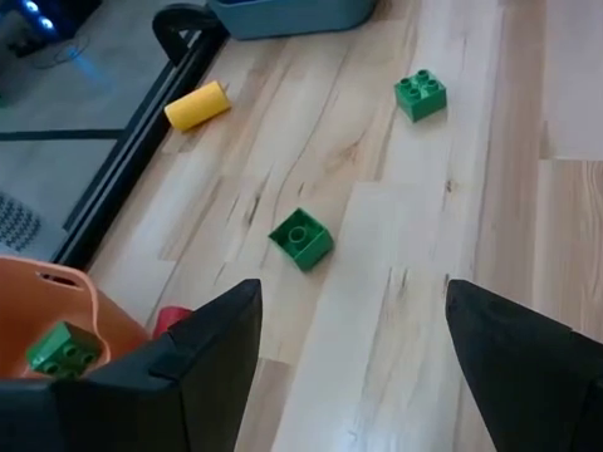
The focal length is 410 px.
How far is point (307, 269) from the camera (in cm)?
29.2
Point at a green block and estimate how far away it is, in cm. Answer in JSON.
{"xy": [68, 349], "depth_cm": 27.7}
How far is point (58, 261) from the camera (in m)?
0.355
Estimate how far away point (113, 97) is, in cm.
233.8
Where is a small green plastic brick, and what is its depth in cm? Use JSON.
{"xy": [302, 237], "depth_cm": 29.7}
